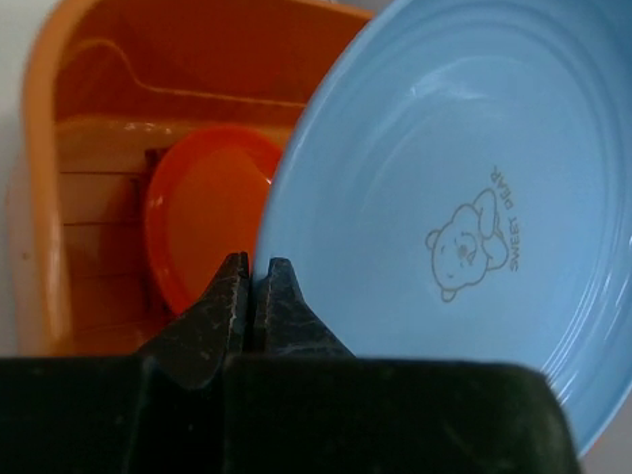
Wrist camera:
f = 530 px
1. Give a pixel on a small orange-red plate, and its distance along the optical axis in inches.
column 211, row 218, 12.9 inches
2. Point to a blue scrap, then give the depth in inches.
Not in the image
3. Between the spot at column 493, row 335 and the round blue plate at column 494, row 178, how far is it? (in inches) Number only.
2.5
